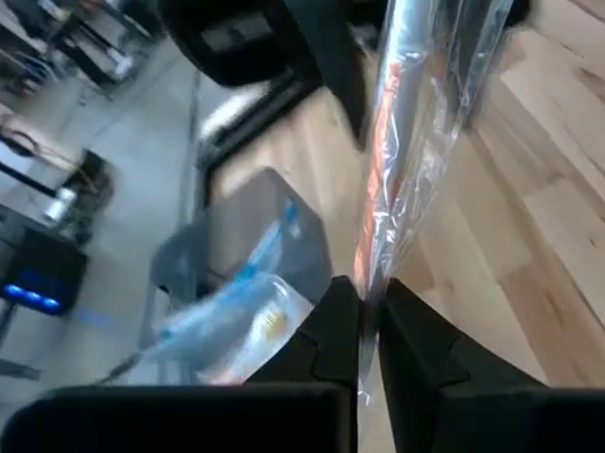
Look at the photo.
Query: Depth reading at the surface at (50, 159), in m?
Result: 4.232 m
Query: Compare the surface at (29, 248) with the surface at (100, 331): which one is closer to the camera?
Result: the surface at (100, 331)
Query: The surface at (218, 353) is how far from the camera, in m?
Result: 0.438 m
